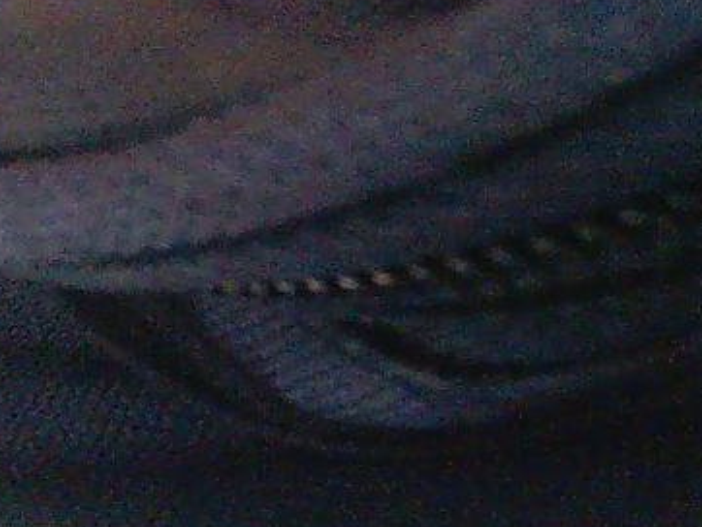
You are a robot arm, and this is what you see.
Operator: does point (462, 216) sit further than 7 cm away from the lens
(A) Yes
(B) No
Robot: (A)
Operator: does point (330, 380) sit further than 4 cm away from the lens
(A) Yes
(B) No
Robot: (A)
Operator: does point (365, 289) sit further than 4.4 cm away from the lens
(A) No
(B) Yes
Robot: (B)
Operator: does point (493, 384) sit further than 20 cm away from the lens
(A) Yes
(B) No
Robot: (B)
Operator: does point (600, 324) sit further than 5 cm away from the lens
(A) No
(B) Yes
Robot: (B)
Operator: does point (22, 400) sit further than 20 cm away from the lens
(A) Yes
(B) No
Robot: (B)
